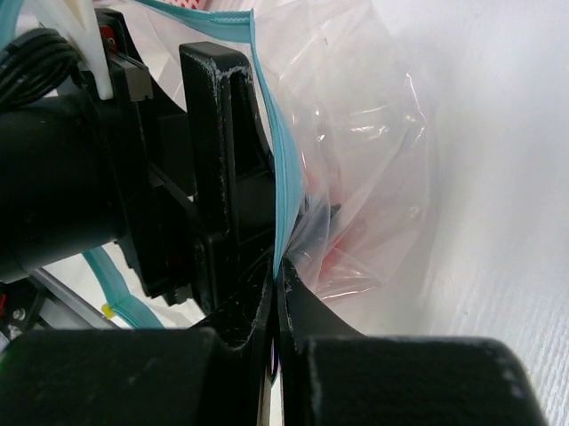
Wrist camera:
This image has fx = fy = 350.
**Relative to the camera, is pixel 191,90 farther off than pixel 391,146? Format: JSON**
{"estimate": false}

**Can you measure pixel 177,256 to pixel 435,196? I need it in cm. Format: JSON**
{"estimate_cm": 16.4}

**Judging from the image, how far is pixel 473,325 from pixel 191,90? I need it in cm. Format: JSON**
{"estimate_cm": 19.0}

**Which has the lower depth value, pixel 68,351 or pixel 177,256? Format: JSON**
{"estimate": "pixel 68,351"}

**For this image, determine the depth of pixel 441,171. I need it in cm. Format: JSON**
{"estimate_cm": 22.2}

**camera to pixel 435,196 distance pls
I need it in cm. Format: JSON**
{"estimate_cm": 22.0}

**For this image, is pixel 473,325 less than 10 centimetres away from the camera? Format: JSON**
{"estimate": false}

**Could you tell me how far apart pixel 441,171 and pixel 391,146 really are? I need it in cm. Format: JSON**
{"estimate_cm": 3.8}

